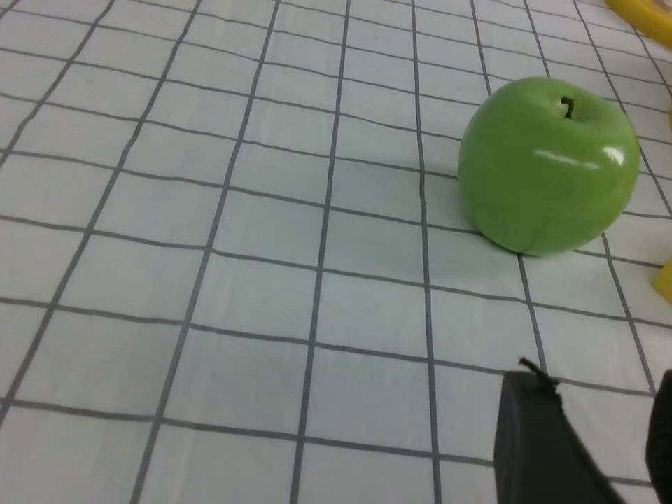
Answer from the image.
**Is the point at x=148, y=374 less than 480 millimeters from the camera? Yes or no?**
Yes.

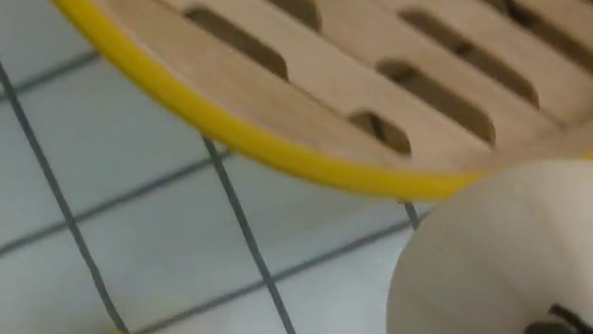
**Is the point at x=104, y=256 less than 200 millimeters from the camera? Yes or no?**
No.

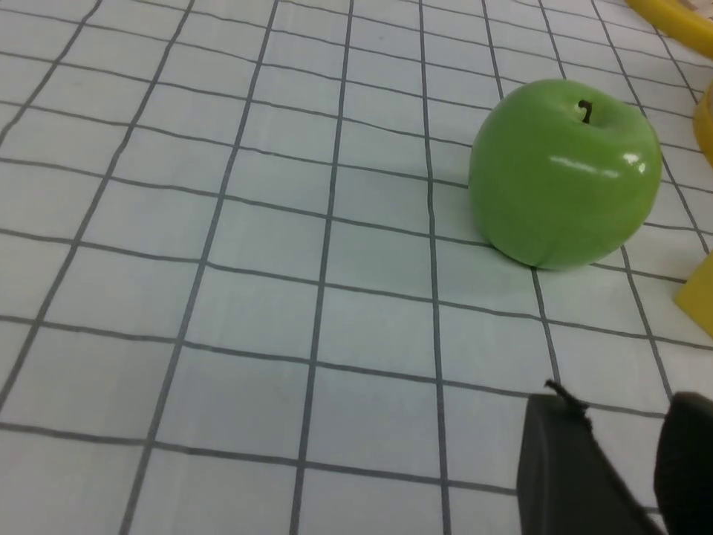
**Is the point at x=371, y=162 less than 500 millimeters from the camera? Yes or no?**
Yes.

